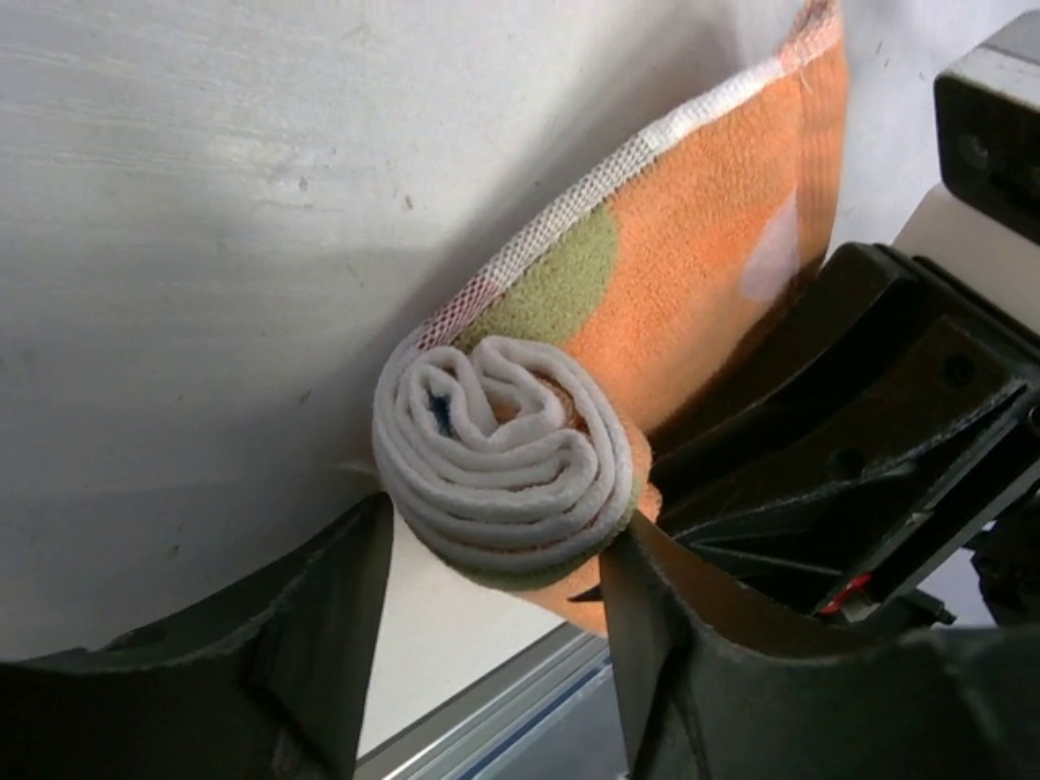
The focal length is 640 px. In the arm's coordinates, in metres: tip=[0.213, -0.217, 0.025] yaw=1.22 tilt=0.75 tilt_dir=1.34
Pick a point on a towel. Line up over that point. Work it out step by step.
Towel: at (517, 407)
Going straight down, the gripper lands at: (445, 454)
Offset right in the image ≈ 0.000 m
Offset up in the image ≈ 0.036 m
Image right, in the arm's axes = (cos(yaw), sin(yaw)) = (cos(1.22), sin(1.22)) = (0.344, 0.939)
Image up, in the arm's axes = (-sin(yaw), cos(yaw)) = (-0.939, 0.344)
Move = offset right × image right + offset up × image up = 0.000 × (0.344, 0.939) + 0.036 × (-0.939, 0.344) = (-0.034, 0.012) m
New position = tip + move = (0.213, -0.217) + (-0.034, 0.012) = (0.179, -0.205) m
Distance to move = √((-0.034)² + 0.012²) = 0.036 m
Lined up already (within 0.02 m)? 0.036 ≥ 0.02, so no
